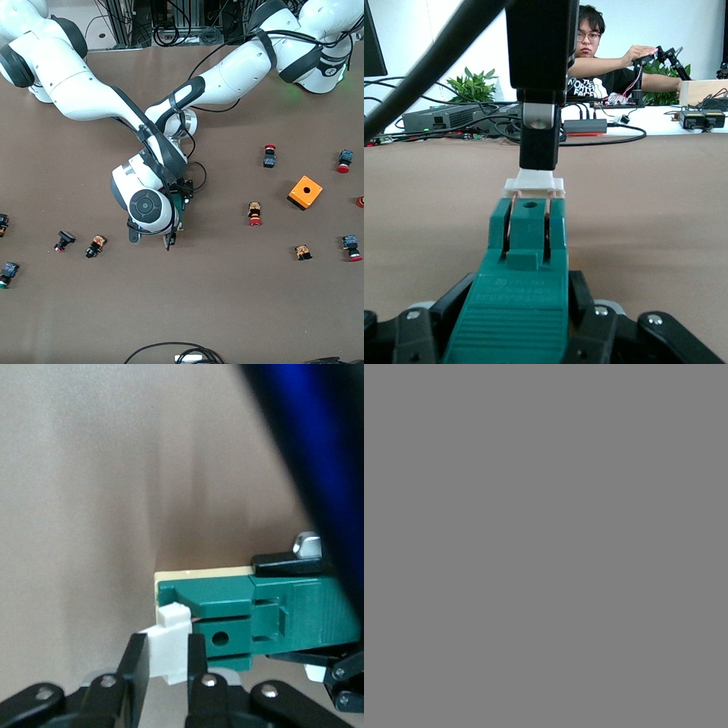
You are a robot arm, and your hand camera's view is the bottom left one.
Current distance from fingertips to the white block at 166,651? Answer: Roughly 0.3 centimetres.
